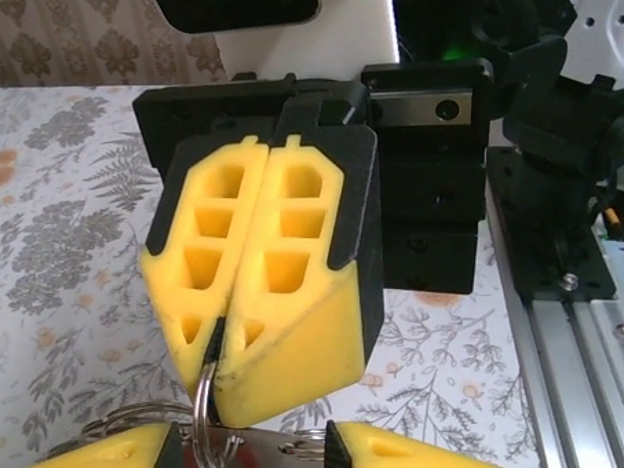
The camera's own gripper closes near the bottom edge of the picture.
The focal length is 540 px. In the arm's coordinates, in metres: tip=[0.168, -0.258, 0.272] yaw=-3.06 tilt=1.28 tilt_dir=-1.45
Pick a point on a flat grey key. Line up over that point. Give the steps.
Flat grey key: pixel (273, 464)
Spot straight below the gripper: below the image
Offset right in the image ≈ 0.002 m
Offset up in the image ≈ 0.010 m
Image right, in the arm's axes = (cos(yaw), sin(yaw)) = (cos(-3.06), sin(-3.06)) = (-0.997, -0.082)
Image up, in the arm's axes = (-sin(yaw), cos(yaw)) = (0.082, -0.997)
Move = offset right × image right + offset up × image up = 0.002 × (-0.997, -0.082) + 0.010 × (0.082, -0.997) = (-0.001, -0.010) m
Target = tip + move = (0.168, -0.258) + (-0.001, -0.010) = (0.167, -0.268) m
Length of the move = √((-0.001)² + (-0.010)²) = 0.010 m
Lined up to begin with (within 0.02 m)? 0.010 < 0.02, so yes
